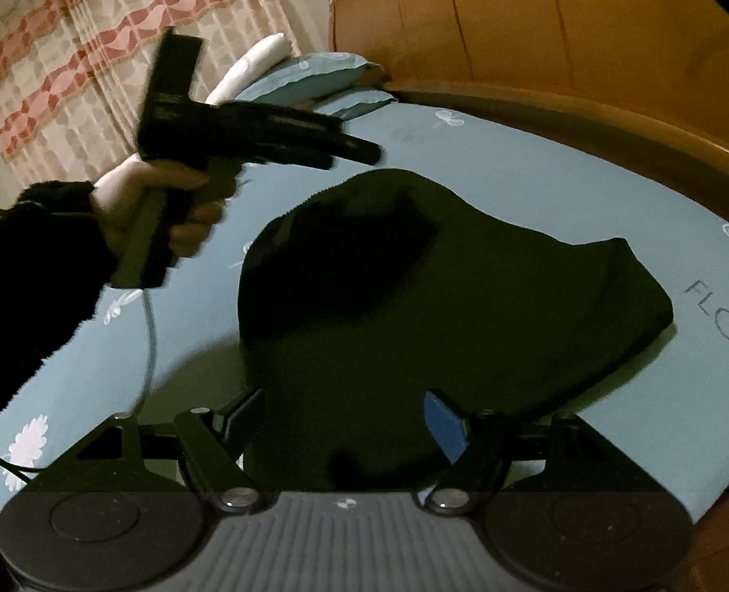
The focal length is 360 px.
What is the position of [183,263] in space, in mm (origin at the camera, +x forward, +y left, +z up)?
(474, 264, 50)

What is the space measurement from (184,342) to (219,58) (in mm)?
2316

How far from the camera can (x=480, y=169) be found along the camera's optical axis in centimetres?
37.8

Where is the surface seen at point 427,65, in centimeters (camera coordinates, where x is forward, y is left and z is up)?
(68.5, -14.8, 52.8)

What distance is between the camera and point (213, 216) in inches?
9.22

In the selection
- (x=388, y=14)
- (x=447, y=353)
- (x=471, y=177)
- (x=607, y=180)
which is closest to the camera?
(x=447, y=353)

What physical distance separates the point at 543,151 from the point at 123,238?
436 millimetres

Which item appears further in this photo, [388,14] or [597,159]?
[388,14]

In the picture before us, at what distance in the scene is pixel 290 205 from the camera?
48.3cm

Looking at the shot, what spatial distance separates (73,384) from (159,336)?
16.4 centimetres

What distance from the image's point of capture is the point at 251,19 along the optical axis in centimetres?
170.7

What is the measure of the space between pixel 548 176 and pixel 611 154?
0.104 metres

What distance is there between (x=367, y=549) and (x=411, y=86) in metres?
0.940

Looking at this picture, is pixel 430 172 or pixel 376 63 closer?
pixel 430 172

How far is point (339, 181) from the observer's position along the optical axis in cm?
49.1

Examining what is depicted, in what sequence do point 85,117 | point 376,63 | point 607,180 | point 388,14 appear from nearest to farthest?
point 607,180, point 388,14, point 376,63, point 85,117

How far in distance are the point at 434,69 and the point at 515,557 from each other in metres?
0.843

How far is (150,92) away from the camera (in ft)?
0.564

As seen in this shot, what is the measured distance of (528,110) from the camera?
439 mm

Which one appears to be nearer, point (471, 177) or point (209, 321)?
point (209, 321)

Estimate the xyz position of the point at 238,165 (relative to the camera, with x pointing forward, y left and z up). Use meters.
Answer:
(0.228, 0.087, 0.093)

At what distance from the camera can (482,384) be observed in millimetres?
173

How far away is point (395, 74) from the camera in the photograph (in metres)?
0.875
